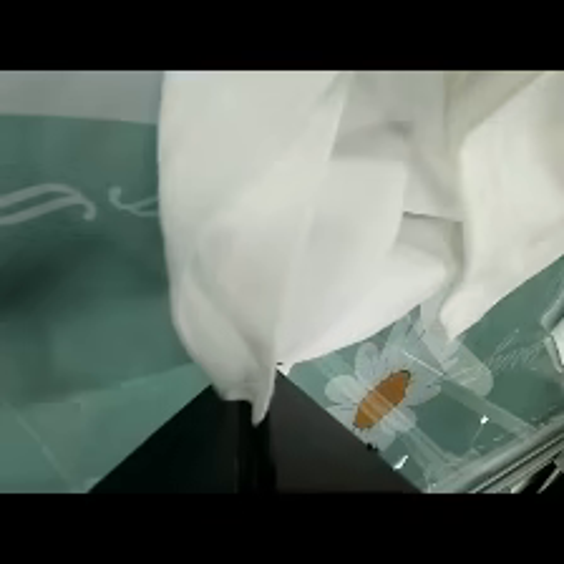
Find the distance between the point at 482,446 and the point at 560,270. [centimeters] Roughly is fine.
17 centimeters
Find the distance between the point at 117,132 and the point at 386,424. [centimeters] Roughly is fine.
24 centimeters
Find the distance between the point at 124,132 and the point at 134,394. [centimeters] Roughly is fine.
8 centimeters
